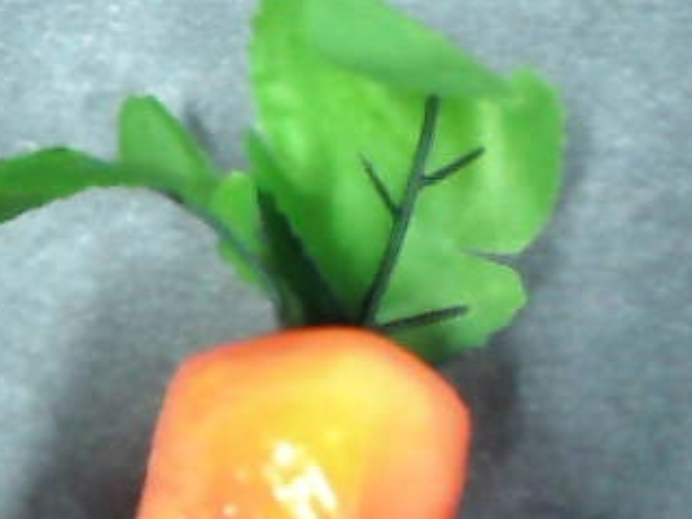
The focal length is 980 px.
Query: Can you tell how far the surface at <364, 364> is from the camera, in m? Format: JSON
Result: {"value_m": 0.11}
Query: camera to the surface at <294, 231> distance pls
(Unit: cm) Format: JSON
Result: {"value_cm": 12}
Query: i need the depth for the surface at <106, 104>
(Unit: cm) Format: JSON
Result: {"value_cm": 16}
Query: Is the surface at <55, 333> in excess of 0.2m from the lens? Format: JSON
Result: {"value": false}
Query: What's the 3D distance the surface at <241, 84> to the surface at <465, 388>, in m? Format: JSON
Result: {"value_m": 0.06}
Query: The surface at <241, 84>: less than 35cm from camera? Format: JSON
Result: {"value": true}
